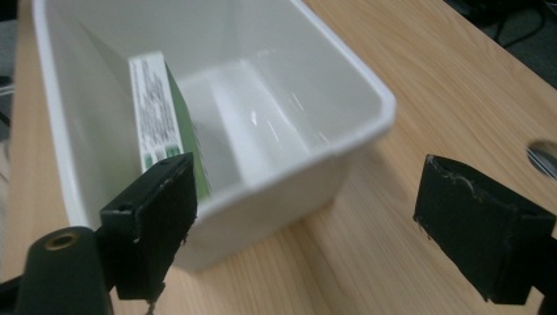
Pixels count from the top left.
The camera is separated from the point at (x=67, y=57) by 21.0 cm.
In camera coordinates, the point at (x=61, y=131) has a depth of 15.5 cm.
The camera depth at the point at (x=276, y=250) is 24.6 cm.
The distance from the camera to the point at (x=443, y=155) is 29.3 cm.
Seen from the camera, the point at (x=548, y=92) lies at a depth of 33.9 cm.
From where the picture was taken, the point at (x=327, y=20) is about 41.2 cm away.
